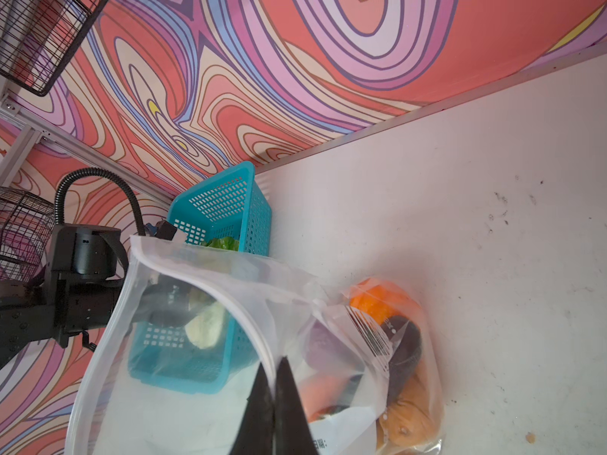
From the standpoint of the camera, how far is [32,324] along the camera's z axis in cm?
23.7

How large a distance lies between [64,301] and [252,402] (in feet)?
1.093

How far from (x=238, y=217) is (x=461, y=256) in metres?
0.422

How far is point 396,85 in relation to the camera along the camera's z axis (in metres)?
0.437

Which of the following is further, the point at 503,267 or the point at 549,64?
the point at 549,64

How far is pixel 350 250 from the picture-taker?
40.8 cm

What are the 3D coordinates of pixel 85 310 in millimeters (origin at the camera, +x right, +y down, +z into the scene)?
(-268, 96, 283)

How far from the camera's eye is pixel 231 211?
0.573 metres

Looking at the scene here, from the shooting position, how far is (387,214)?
0.401m

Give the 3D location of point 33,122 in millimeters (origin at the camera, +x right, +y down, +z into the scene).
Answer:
(-662, -242, 550)

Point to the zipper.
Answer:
[233,304]

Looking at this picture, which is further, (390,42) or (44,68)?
(44,68)

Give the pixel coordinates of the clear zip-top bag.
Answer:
(178,393)

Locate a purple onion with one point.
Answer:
(322, 338)

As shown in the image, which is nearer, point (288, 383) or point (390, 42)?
point (288, 383)

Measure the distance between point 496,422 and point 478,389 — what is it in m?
0.025

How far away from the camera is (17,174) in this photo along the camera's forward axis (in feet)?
1.749

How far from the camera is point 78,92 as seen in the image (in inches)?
19.67

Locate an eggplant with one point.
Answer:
(405, 345)

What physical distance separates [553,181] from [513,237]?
72 millimetres

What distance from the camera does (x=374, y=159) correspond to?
1.488ft
